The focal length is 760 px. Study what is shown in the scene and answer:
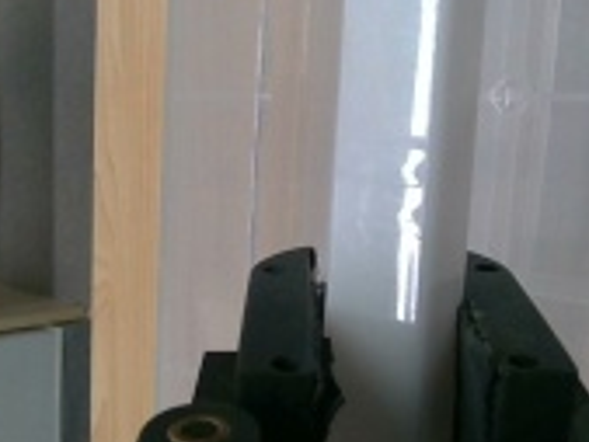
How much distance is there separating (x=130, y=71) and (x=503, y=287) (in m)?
0.418

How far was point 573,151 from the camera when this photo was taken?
0.964ft

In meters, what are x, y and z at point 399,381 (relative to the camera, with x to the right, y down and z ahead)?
(0.013, 0.020, 0.093)

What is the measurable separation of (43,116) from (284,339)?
5.792ft

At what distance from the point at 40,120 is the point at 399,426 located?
178.7 cm

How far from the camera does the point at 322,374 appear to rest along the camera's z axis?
0.092 meters

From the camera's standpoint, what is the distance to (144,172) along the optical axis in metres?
0.479

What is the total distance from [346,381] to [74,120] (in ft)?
5.440

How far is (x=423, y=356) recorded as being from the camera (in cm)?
9.2

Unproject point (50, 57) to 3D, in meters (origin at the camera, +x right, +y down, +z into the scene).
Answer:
(-0.546, -0.364, 1.716)

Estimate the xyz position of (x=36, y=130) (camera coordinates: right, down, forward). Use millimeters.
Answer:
(-597, -208, 1767)

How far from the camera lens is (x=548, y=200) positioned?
0.990 feet

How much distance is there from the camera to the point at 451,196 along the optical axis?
9.2cm

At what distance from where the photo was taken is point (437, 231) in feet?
0.301

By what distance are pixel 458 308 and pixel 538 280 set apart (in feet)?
0.739

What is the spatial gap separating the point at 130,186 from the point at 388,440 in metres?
0.416

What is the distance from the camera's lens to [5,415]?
1.503 metres

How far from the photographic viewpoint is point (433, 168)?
0.091 metres
